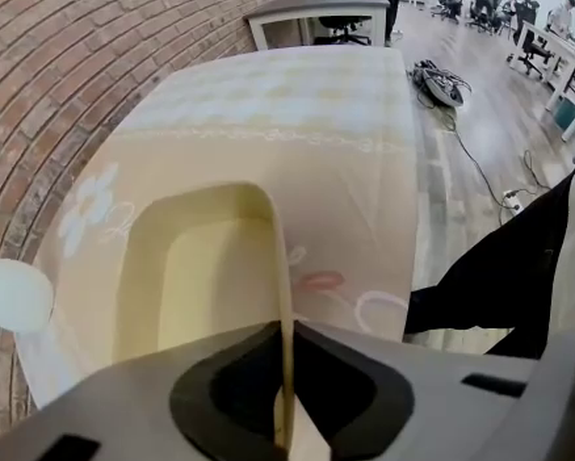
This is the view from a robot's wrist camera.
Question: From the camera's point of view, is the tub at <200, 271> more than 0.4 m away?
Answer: no

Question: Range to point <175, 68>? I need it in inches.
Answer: around 23.2 in

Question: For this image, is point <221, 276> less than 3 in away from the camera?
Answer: no

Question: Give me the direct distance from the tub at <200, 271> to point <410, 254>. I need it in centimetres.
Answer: around 16.7 cm

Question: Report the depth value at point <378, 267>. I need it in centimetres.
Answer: around 13.8 cm

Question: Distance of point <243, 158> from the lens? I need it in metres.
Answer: around 0.209 m

